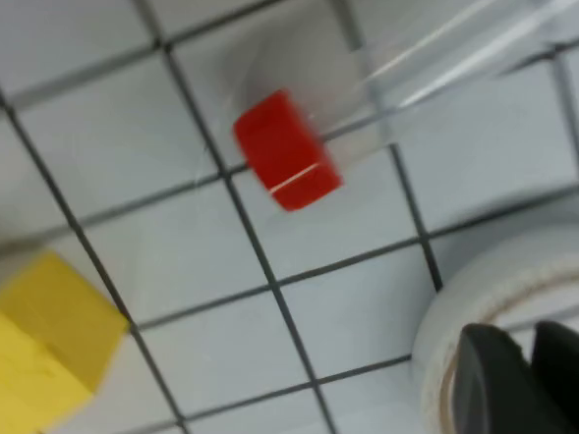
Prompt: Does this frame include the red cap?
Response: yes

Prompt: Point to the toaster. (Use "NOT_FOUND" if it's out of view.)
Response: NOT_FOUND

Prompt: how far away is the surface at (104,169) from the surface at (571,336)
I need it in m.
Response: 0.139

